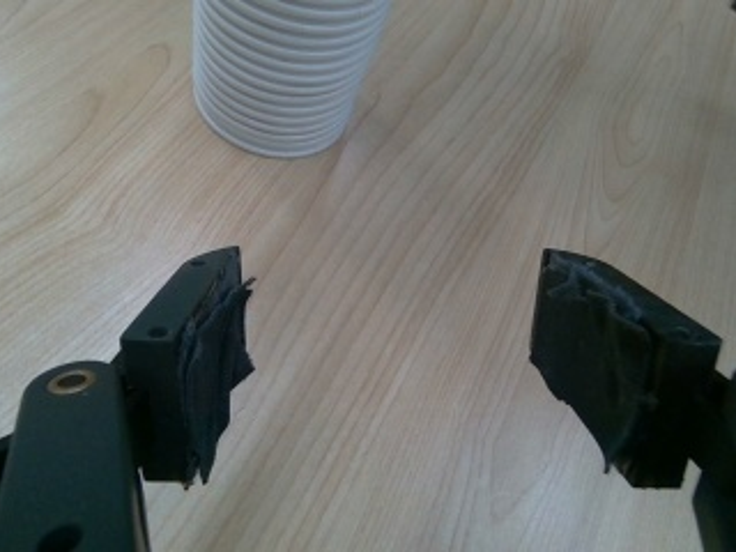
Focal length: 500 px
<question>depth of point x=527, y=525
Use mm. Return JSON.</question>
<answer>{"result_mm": 177}</answer>
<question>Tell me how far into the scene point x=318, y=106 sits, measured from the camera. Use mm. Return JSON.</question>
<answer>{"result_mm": 197}</answer>
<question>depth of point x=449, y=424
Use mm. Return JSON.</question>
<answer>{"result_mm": 185}</answer>
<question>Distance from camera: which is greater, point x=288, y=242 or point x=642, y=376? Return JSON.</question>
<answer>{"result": "point x=288, y=242"}</answer>
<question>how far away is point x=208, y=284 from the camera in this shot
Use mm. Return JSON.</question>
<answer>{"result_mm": 85}</answer>
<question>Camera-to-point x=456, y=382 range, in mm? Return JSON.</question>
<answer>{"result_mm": 194}</answer>
